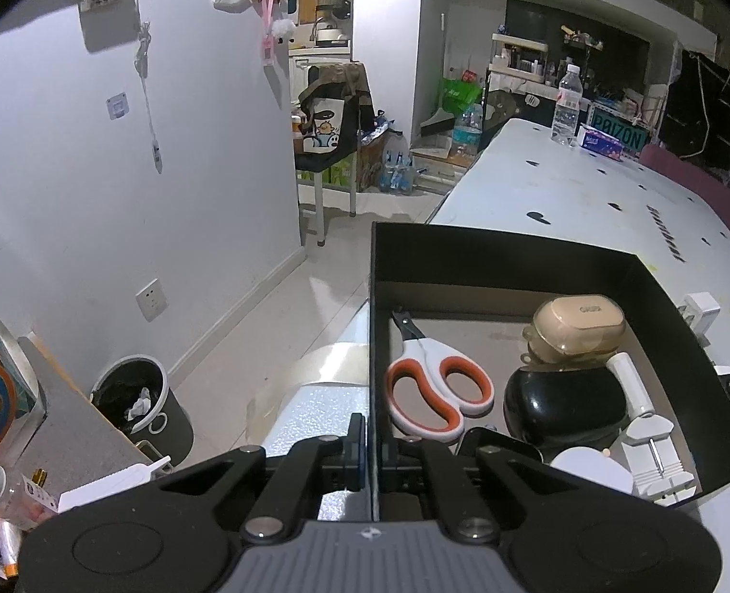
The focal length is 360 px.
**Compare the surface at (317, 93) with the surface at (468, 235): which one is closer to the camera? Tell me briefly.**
That would be the surface at (468, 235).

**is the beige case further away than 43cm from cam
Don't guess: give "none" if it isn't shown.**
no

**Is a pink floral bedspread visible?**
no

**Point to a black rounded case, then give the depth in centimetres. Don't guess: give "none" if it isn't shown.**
(563, 406), 15.6cm

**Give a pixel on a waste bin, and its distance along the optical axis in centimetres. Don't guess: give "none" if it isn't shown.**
(140, 406), 74.8cm

